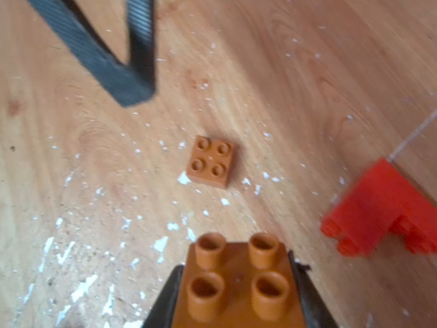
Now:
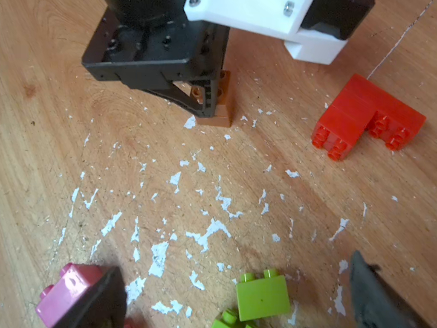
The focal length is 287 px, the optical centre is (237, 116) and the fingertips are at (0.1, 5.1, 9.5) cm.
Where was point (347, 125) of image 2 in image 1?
[365, 224]
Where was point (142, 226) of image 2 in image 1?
[117, 297]
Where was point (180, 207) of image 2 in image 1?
[161, 281]
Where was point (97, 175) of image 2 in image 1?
[75, 225]
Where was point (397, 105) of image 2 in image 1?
[427, 208]
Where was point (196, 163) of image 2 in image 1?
[186, 228]
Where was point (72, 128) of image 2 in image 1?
[54, 161]
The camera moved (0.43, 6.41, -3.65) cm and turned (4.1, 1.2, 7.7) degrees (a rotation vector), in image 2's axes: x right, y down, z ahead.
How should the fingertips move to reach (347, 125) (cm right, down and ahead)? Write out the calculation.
In image 1: (365, 224)
Lens distortion: small
With the camera's turn undone = (365, 224) rotated by (-4.1, -1.2, -7.7) degrees = (376, 229)
Disparity in y = 229 - 125 = 104 px
Pixels from centre = 229 - 116 = 113 px
Depth = (focal length × move down - pixels from centre × move ahead) / disparity = (287 × 6.41 - 113 × (-3.65)) / 104 = (1839.67 - (-412.45)) / 104 = 2252.12 / 104 = 21.7 cm
Right of the camera = (x - centre x) × depth / focal length = (347 - 237) × 21.7 / 287 = 8.3 cm
Down from the camera = (y - centre y) × depth / focal length = (125 - 116) × 21.7 / 287 = 0.7 cm
Offset = (right, down, depth) - fingertips = (8.3, 0.7, 21.7) - (0.1, 5.1, 9.5) = (8.2, -4.4, 12.2) cm
Is that point where the fingertips would close? no
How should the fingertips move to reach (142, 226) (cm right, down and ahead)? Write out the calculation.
In image 1: (117, 297)
Lens distortion: small
With the camera's turn undone = (117, 297) rotated by (-4.1, -1.2, -7.7) degrees = (132, 345)
Disparity in y = 345 - 226 = 119 px
Pixels from centre = 345 - 116 = 229 px
Depth = (focal length × move down - pixels from centre × move ahead) / disparity = (287 × 6.41 - 229 × (-3.65)) / 119 = (1839.67 - (-835.85)) / 119 = 2675.52 / 119 = 22.5 cm
Right of the camera ≈ -7.5 cm
Down from the camera ≈ 8.0 cm
Offset = (right, down, depth) - fingertips = (-7.5, 8.0, 22.5) - (0.1, 5.1, 9.5) = (-7.6, 2.9, 13.0) cm
Is that point where the fingertips would close? no
